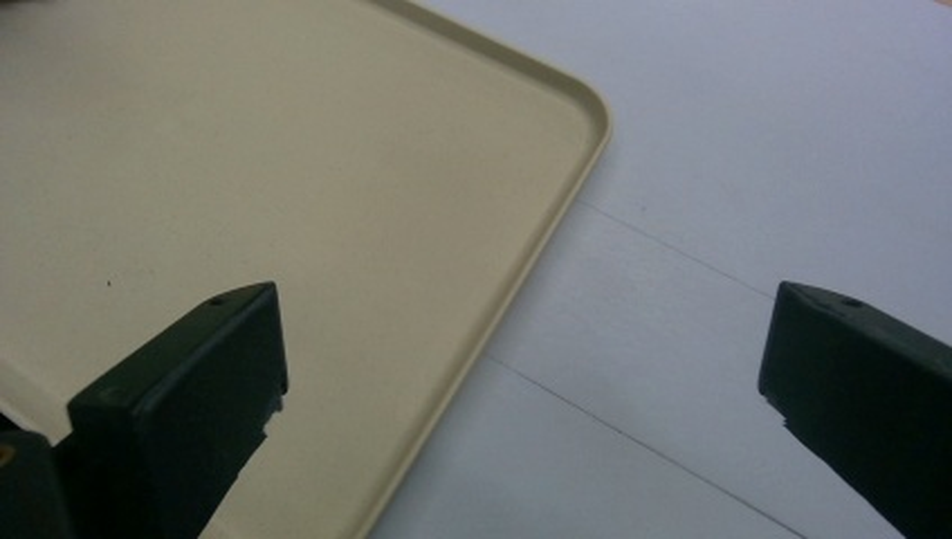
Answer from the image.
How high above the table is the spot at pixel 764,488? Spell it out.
zero centimetres
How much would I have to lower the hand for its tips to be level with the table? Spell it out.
eleven centimetres
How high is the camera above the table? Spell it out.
twenty-one centimetres
